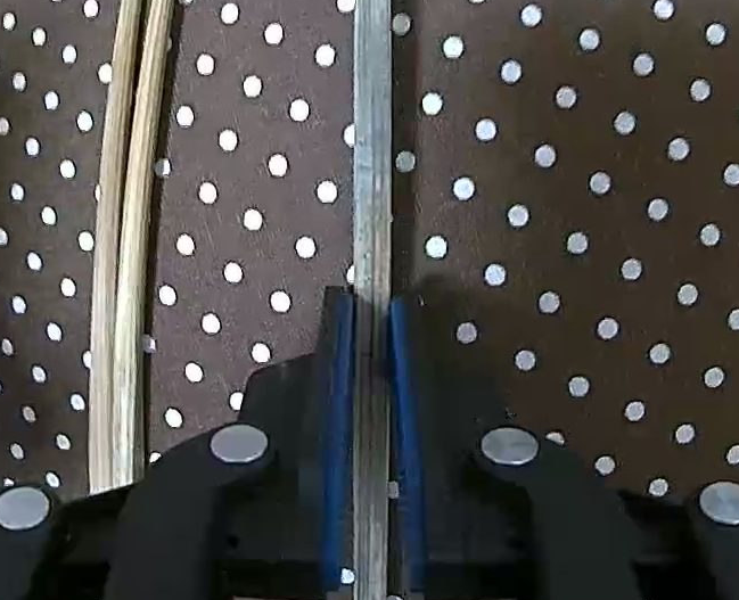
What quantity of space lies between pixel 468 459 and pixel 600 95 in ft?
0.244

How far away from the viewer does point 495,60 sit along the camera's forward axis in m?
0.124

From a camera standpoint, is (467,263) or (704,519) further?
(467,263)

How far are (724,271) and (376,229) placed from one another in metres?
0.066

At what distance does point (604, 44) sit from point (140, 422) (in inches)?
4.83

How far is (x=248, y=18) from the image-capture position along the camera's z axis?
13.4 cm

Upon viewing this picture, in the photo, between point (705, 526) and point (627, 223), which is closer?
point (705, 526)

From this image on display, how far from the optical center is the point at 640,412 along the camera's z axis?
0.413 feet

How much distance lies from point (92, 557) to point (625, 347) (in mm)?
96

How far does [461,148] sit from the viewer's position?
128 millimetres

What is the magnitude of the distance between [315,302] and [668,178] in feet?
0.232

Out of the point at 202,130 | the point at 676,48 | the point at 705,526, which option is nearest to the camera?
the point at 705,526

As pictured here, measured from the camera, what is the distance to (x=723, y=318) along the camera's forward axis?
0.121 metres

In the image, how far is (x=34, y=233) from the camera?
15.0 centimetres

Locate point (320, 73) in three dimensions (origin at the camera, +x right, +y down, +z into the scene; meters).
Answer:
(-0.010, -0.044, 0.132)

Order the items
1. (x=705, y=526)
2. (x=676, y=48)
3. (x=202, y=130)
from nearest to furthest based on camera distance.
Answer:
1. (x=705, y=526)
2. (x=676, y=48)
3. (x=202, y=130)

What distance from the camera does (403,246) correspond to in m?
0.132

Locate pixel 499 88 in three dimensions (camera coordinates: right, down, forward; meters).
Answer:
(0.024, -0.039, 0.125)

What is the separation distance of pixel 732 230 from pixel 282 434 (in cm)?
8.8

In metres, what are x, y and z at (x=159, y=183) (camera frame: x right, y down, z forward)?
(-0.044, -0.023, 0.141)

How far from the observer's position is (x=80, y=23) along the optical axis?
0.142m

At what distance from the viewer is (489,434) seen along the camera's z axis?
8.5 cm

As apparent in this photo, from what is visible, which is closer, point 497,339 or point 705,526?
point 705,526
